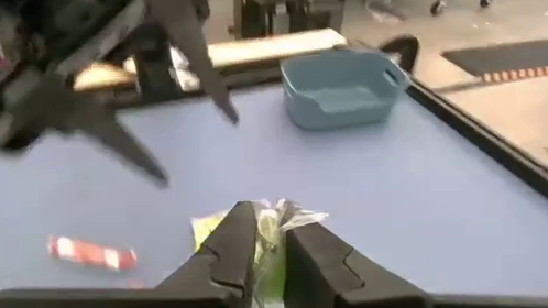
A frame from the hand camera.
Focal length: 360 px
[request] Is the claim 'the red candy near (67,249) is not on the right side of the photo' correct?
[reply] yes
[request] Is the red candy near (67,249) farther from the left or right edge of the photo?
[reply] right
